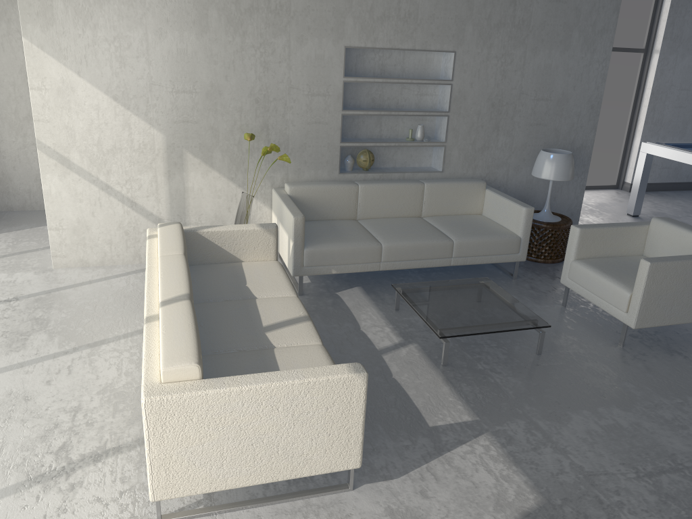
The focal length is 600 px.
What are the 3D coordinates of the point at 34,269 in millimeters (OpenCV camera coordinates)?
(-2335, 73, 4487)

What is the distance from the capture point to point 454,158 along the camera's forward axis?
5.15 metres

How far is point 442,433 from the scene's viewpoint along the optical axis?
9.38ft

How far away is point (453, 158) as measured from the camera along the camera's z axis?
515 cm

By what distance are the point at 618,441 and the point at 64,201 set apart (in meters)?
3.89

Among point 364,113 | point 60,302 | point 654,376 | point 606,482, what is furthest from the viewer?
point 364,113

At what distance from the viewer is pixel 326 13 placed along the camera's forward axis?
4429 millimetres

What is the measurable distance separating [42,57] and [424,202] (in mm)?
2968

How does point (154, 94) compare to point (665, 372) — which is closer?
point (665, 372)

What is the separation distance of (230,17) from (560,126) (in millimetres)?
2989

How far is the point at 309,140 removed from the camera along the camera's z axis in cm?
473

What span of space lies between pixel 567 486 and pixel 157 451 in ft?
5.58

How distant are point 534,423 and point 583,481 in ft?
1.37

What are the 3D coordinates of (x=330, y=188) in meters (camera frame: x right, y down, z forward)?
(-0.12, -0.55, 4.67)

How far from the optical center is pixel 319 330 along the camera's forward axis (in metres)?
3.79

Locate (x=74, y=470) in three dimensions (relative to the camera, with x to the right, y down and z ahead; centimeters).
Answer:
(-113, 88, 250)

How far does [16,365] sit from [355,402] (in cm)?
206

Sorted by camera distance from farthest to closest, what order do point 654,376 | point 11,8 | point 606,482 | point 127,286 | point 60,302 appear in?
point 11,8 > point 127,286 > point 60,302 > point 654,376 > point 606,482

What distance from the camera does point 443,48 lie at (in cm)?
478

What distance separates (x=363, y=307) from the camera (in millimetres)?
4141

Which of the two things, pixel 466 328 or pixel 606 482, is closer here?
pixel 606 482

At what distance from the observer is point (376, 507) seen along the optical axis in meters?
2.39
